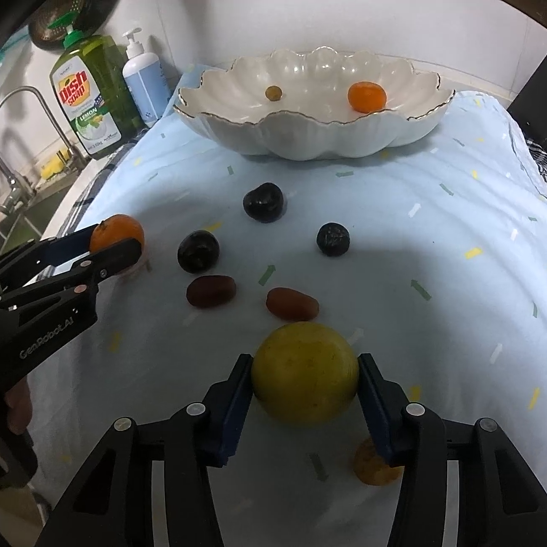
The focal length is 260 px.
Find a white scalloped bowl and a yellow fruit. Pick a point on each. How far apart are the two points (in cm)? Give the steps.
White scalloped bowl: at (314, 122), depth ≈ 13.7 cm
Yellow fruit: at (304, 369), depth ≈ 9.4 cm
Gap across the image ≈ 13.3 cm
Depth gap = 13.7 - 9.4 = 4.3 cm
Straight-line distance = sqrt(gap across the image^2 + depth gap^2) = sqrt(13.3^2 + 4.3^2) = 14.0 cm
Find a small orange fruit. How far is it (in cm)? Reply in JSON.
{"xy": [367, 97], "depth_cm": 22.7}
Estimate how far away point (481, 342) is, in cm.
13.0
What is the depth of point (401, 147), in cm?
21.8
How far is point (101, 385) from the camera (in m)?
0.130
